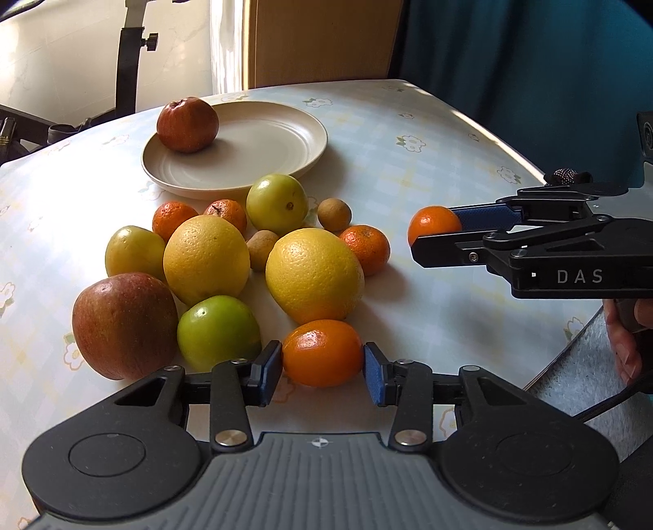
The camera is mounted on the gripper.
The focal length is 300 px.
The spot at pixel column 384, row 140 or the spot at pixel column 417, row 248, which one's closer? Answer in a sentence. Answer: In the depth comparison of the spot at pixel column 417, row 248 and the spot at pixel column 384, row 140, the closer one is the spot at pixel column 417, row 248.
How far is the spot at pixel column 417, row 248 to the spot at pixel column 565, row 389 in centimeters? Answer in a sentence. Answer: The spot at pixel column 565, row 389 lies at a distance from the spot at pixel column 417, row 248 of about 18.3 cm.
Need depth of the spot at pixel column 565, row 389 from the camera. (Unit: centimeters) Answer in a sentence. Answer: From the lens, the spot at pixel column 565, row 389 is about 17.8 cm away.
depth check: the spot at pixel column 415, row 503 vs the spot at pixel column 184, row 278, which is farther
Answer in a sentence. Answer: Depth comparison of the spot at pixel column 415, row 503 and the spot at pixel column 184, row 278: the farther is the spot at pixel column 184, row 278.
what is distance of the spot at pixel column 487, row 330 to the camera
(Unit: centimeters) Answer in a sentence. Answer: Looking through the camera, the spot at pixel column 487, row 330 is about 20.4 cm away.
